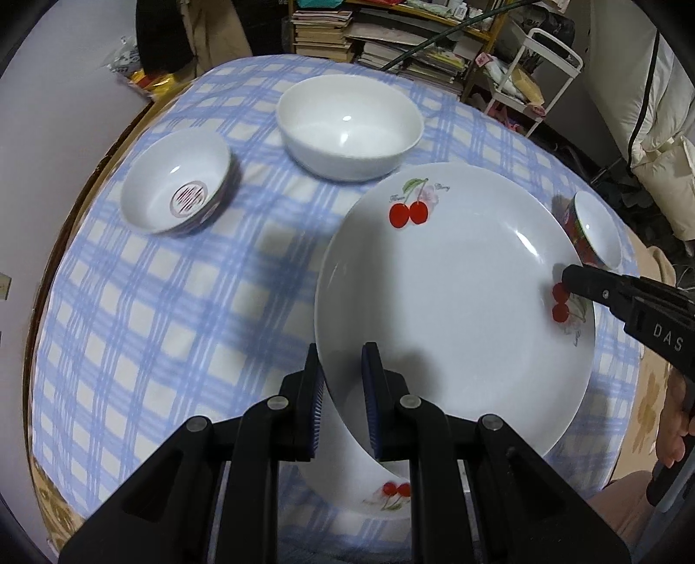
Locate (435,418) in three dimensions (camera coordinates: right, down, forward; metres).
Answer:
(0.027, 0.040, 0.067)

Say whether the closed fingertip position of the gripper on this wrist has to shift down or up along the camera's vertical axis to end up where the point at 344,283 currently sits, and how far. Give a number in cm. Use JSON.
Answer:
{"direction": "up", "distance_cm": 3.4}

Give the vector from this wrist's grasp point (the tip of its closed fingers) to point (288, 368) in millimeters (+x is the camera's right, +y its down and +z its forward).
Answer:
(-44, 33, 70)

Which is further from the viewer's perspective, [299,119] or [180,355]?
[299,119]

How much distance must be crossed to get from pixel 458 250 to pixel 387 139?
167 millimetres

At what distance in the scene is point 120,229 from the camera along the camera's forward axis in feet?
0.721

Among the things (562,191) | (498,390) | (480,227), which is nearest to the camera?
(498,390)

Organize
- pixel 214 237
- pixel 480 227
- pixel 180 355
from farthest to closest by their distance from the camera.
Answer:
1. pixel 214 237
2. pixel 180 355
3. pixel 480 227

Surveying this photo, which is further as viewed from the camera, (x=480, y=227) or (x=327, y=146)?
(x=327, y=146)

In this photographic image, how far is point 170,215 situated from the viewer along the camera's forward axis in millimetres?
219

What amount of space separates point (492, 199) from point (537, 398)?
0.453 feet

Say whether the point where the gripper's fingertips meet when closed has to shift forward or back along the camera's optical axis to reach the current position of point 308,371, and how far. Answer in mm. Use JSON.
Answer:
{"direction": "back", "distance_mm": 34}

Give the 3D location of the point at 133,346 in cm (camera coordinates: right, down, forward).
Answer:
(-19.6, 6.0, 18.7)

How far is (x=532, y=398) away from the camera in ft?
0.430

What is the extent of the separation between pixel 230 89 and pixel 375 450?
0.433 metres

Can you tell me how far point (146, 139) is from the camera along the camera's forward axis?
0.263 metres

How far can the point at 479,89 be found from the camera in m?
0.839

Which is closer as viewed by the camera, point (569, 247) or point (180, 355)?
point (569, 247)

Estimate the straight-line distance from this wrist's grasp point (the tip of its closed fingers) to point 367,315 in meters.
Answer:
0.023

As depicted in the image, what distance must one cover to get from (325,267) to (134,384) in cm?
22.0

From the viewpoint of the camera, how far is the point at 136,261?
8.20 inches

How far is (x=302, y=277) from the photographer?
0.220 meters

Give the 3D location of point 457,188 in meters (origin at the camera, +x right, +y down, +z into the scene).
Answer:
(0.073, -0.060, 0.155)

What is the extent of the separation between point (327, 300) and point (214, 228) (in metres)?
0.162

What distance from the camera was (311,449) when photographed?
0.211ft

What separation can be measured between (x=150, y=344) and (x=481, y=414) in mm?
265

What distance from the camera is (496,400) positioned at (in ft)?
0.449
